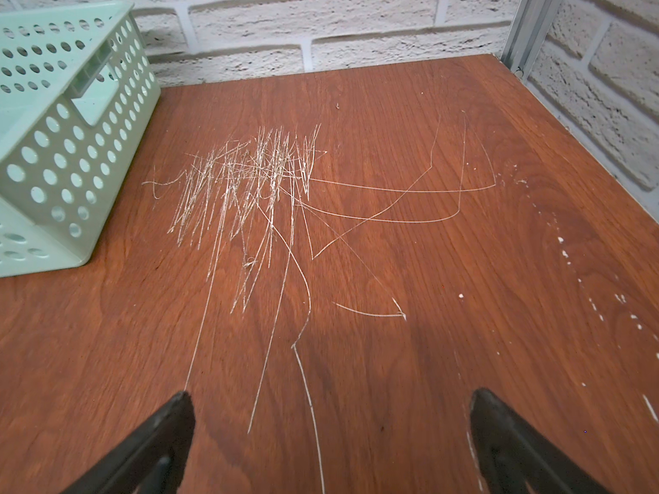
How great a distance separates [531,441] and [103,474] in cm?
9.9

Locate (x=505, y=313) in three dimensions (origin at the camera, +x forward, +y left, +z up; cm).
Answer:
(16.6, -10.5, -3.7)

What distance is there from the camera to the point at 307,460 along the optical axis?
0.440ft

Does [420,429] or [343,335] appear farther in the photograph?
[343,335]

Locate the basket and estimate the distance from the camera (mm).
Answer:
(65, 171), 197 mm

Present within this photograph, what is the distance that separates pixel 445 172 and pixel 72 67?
291 mm

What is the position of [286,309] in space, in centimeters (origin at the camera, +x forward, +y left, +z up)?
(17.9, 2.7, -3.6)

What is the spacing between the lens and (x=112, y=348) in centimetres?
17.4

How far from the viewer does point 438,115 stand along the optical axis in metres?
0.29

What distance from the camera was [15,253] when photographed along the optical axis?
0.621 ft

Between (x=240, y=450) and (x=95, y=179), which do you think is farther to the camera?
(x=95, y=179)

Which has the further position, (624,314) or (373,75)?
(373,75)

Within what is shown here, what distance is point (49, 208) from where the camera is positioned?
186mm

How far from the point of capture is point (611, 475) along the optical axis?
121 millimetres

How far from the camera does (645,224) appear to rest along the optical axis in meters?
0.19

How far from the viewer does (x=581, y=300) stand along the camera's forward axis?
0.549 feet

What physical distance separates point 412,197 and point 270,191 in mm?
116

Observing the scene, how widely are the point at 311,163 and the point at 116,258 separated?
6.55 inches
